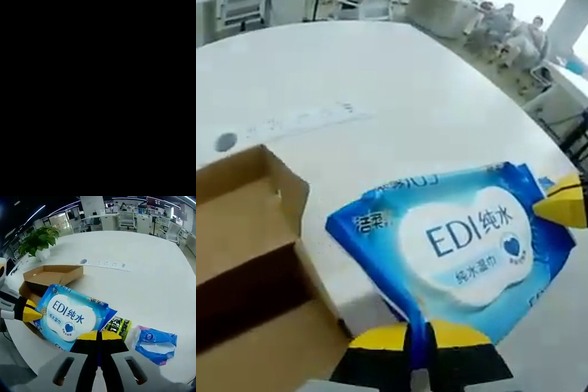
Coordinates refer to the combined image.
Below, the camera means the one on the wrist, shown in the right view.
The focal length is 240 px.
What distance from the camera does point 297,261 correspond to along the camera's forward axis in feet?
0.548

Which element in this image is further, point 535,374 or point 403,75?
point 403,75

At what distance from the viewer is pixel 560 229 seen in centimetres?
16.6

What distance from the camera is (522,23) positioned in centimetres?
267.6

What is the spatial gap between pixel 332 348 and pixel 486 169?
20.8cm

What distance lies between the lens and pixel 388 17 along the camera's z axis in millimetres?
1974

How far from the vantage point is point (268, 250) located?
0.486 feet

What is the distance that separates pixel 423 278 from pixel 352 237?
4.2cm

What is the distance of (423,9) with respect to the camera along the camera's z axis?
123.63 inches

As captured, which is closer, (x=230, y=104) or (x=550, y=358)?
(x=550, y=358)

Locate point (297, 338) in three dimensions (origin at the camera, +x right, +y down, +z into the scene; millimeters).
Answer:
(-94, 130, 186)

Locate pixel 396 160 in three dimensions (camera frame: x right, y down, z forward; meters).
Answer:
(0.006, -0.051, 0.348)

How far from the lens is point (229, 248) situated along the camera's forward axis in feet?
0.497

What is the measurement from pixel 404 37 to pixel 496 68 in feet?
10.401

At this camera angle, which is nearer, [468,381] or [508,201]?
[468,381]

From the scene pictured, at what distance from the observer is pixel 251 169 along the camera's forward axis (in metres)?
0.255

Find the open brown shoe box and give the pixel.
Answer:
(197, 286)

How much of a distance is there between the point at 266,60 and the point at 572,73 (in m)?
2.730
